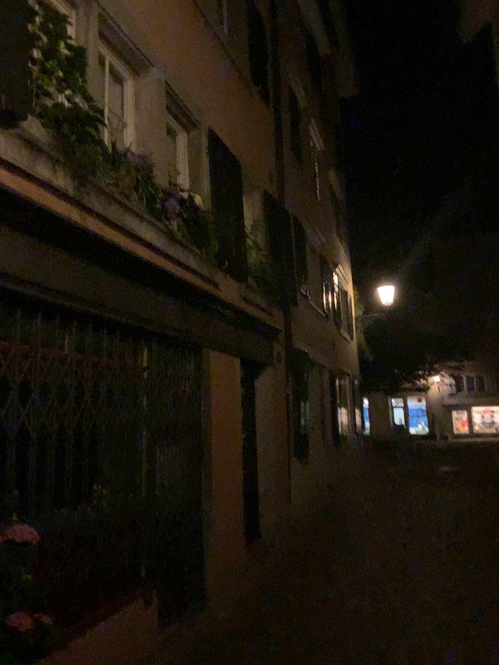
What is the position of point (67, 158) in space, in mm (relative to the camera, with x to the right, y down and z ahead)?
(-1042, -962, 3193)

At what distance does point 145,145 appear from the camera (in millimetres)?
4586

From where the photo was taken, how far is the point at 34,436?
9.47 ft

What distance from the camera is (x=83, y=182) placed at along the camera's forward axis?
10.9 feet

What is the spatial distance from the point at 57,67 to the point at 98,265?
3.77 feet

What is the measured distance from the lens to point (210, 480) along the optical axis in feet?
16.1

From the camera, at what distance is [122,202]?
3.76 meters

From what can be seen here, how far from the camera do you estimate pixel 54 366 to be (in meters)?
3.07

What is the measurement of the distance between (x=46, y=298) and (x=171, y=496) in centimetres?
204

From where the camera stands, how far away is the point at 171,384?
448 cm

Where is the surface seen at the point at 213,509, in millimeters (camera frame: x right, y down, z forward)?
(-310, 1616, 4867)

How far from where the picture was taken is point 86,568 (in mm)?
3193

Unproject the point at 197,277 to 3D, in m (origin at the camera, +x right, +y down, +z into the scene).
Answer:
(-0.42, -0.39, 4.57)

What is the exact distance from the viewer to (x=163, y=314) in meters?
4.17

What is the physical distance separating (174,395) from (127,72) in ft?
8.67
